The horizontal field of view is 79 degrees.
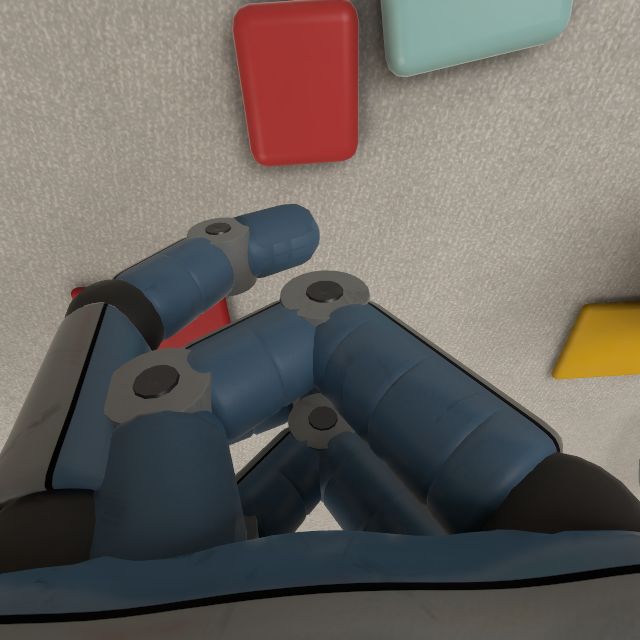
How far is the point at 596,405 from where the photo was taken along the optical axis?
0.480 metres

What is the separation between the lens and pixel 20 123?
261mm

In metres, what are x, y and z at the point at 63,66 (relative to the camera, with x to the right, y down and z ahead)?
(-0.161, -0.159, 0.244)

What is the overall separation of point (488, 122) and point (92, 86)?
269 millimetres

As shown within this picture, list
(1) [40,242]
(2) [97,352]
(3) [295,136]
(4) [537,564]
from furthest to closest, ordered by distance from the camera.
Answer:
(1) [40,242] > (3) [295,136] > (2) [97,352] > (4) [537,564]

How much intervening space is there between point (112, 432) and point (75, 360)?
0.052 ft

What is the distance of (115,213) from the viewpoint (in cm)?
30.2

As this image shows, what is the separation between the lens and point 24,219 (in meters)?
0.300

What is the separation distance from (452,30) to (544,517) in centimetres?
26.7

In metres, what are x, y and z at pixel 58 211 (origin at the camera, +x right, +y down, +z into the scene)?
(-0.201, -0.083, 0.298)

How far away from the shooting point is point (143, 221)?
307mm

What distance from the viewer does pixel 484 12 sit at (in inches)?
8.63

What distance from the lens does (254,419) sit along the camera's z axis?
64 mm

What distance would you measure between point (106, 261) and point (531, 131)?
0.347 meters

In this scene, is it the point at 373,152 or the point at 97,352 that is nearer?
the point at 97,352

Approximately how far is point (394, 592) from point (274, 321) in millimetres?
46

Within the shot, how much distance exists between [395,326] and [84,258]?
334 millimetres

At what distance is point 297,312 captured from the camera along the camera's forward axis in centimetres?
7.0

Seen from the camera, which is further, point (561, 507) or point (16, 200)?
point (16, 200)

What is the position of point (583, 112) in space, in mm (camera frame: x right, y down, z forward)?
(188, -148, 278)

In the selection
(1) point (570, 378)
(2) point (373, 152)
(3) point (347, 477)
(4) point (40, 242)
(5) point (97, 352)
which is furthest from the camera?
(1) point (570, 378)

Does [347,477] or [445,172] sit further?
[445,172]

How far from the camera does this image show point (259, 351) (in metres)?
0.064
